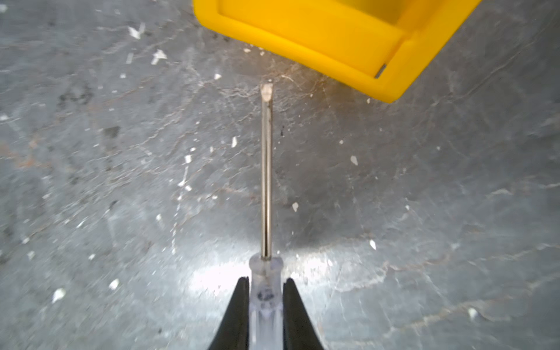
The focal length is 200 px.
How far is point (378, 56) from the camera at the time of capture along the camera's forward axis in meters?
0.094

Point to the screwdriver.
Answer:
[266, 181]

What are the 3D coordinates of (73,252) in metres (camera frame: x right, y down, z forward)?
(-0.159, 0.057, 0.155)

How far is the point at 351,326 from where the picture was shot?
14.0 cm

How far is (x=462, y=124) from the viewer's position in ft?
0.414

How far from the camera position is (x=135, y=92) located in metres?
0.143

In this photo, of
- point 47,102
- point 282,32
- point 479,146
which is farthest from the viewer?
point 47,102

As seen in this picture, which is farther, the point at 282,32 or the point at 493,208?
the point at 493,208

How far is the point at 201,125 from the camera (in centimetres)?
14.0

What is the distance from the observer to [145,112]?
0.470 ft

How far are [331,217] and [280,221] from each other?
0.117 ft

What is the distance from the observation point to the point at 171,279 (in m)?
0.150

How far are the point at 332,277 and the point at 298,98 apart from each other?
11.9 cm

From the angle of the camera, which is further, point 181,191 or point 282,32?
point 181,191

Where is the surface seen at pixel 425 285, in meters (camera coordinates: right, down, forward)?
(0.104, 0.070, 0.134)

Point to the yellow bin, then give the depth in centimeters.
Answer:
(303, 45), 10.4 centimeters

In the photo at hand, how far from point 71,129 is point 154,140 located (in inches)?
2.63

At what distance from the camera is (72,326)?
16.0 cm

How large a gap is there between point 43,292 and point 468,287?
0.321m
